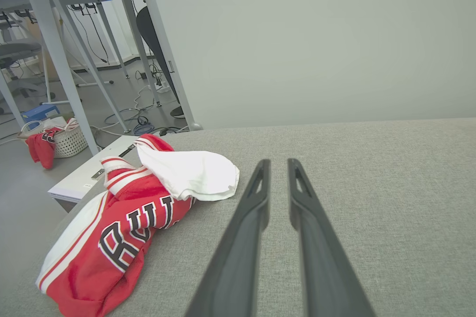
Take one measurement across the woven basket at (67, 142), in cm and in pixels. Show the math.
True size ≈ 13.9 cm
Opposite edges: (63, 130), (72, 156)
Size in the image = √((72 − 63)² + (156 − 130)²) = 28 px
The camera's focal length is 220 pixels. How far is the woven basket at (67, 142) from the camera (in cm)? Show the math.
Depth = focal length × true size ÷ size in the image = 220 × 13.9 ÷ 28 = 109.2 cm
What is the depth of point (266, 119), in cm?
71.8
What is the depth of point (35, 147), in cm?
99.6
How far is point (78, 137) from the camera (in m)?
1.097
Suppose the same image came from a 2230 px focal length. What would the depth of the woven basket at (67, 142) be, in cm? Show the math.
Depth = focal length × true size ÷ size in the image = 2230 × 13.9 ÷ 28 = 1107.0 cm
